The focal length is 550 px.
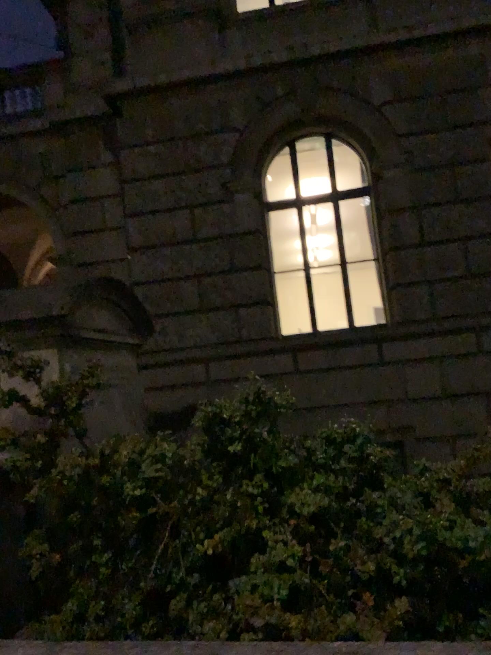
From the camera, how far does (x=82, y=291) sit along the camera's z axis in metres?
4.07

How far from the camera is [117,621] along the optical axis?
1.78m

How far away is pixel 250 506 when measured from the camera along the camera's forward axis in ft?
5.10

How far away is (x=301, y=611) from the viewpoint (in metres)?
1.31

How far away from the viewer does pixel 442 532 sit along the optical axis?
129 centimetres

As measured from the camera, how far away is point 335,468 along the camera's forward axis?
177cm

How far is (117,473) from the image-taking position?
4.91 ft

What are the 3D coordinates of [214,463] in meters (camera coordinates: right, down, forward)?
(-0.09, 0.43, 1.67)

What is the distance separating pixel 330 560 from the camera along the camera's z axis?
143 centimetres

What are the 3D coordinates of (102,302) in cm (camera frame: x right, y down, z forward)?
(-112, -15, 433)

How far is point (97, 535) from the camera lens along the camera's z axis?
2123 millimetres

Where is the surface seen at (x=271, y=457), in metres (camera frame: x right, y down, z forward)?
(0.08, 0.41, 1.62)

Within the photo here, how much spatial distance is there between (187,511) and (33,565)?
4.28ft

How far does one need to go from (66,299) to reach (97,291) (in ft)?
1.59
